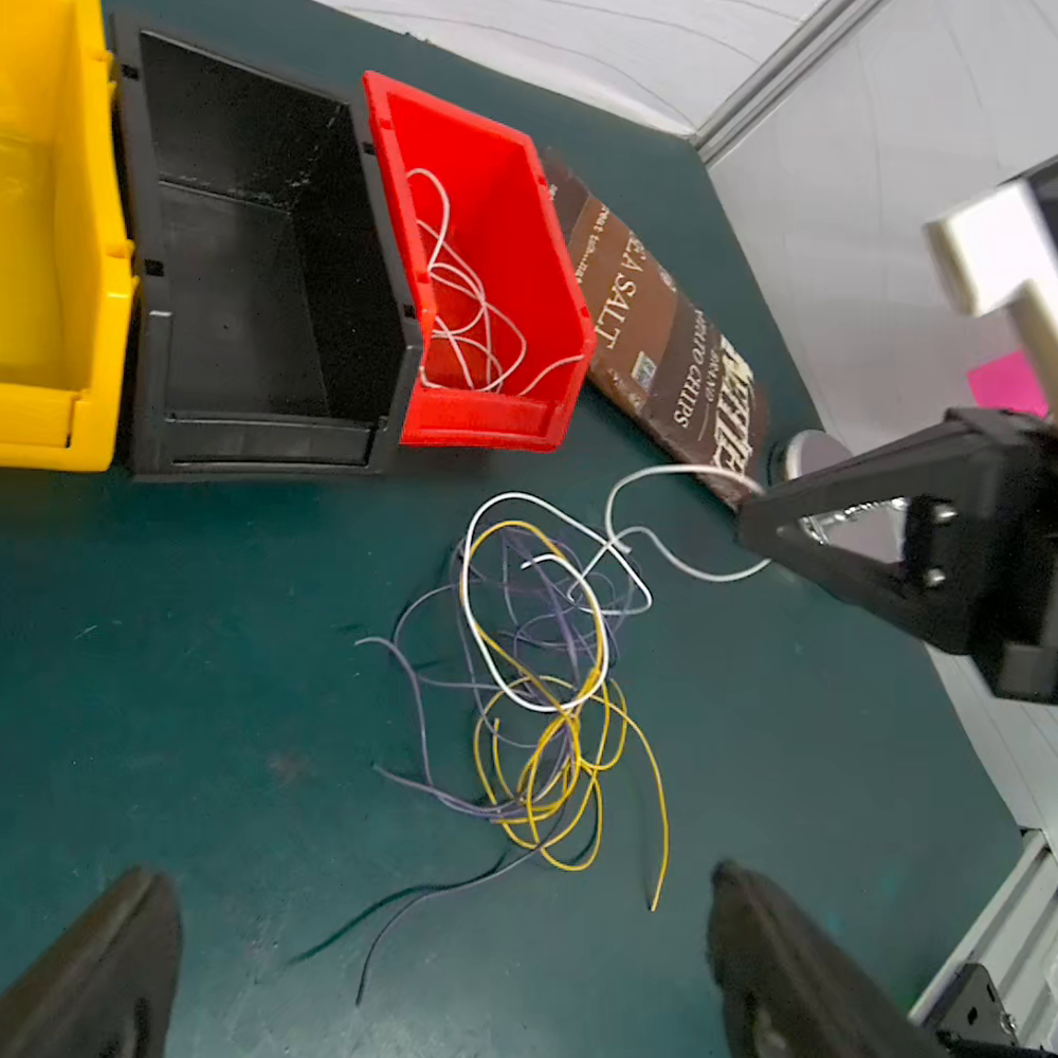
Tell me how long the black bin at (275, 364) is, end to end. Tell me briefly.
It's 17.9cm long.
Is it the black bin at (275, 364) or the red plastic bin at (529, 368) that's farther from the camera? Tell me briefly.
I'd go with the red plastic bin.
